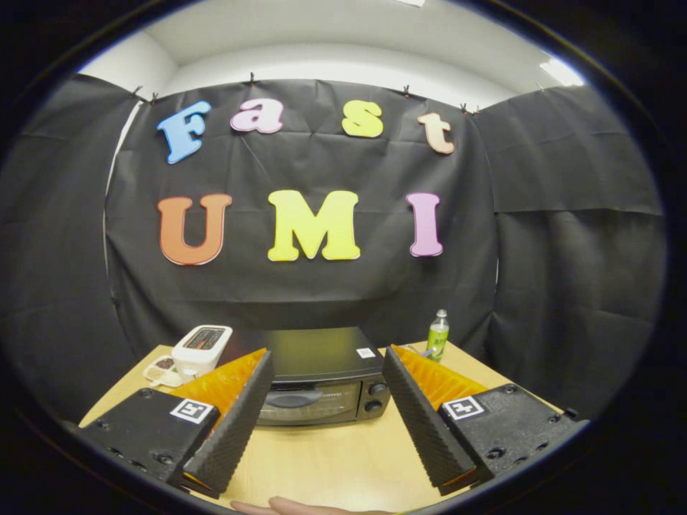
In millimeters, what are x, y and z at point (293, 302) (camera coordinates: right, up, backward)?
(-183, -190, -829)

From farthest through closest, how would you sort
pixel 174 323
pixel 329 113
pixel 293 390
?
pixel 329 113, pixel 174 323, pixel 293 390

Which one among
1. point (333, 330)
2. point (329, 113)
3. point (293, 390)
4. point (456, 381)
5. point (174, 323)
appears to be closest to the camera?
point (456, 381)

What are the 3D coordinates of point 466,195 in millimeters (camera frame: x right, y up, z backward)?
(612, 353, -1007)

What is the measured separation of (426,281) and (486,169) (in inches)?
31.16

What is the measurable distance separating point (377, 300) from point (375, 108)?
106.9cm

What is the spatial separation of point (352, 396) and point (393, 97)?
1.494 meters

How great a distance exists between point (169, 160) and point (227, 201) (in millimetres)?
401

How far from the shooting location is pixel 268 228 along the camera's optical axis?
2.771 feet

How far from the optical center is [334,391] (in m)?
0.341

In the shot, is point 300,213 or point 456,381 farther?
point 300,213

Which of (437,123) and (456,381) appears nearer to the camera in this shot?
(456,381)

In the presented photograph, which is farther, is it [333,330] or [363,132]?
[363,132]

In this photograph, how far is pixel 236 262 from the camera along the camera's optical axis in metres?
0.801

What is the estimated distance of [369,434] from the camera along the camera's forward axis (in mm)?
358

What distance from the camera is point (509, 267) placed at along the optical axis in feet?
3.065

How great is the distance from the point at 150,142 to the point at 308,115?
0.784 meters

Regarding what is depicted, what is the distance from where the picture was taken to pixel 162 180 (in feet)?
2.363

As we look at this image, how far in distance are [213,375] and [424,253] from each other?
94.3 centimetres

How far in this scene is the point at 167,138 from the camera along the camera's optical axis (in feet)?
2.355

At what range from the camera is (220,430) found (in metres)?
0.051

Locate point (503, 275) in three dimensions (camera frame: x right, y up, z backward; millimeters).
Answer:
(798, -88, -966)

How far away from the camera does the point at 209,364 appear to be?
0.395 meters
